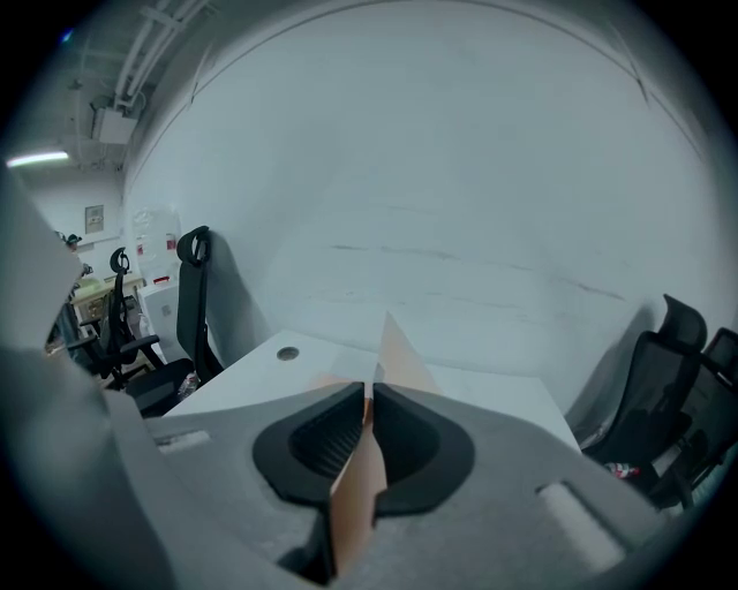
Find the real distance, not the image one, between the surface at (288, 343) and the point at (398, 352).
345 millimeters
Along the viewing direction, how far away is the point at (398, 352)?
496 millimeters
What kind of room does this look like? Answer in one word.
Office
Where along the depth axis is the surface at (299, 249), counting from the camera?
501 millimeters
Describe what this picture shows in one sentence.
A fisheye view shows a gripper with dark jaws holding a thin, tan, sheet-like piece over a white table against a scuffed white wall, with black chairs on both sides.
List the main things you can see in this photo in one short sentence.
There is a gripper holding a thin tan piece, a white table, several black chairs, a water dispenser and a white wall.
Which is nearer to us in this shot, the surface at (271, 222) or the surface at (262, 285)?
The surface at (271, 222)
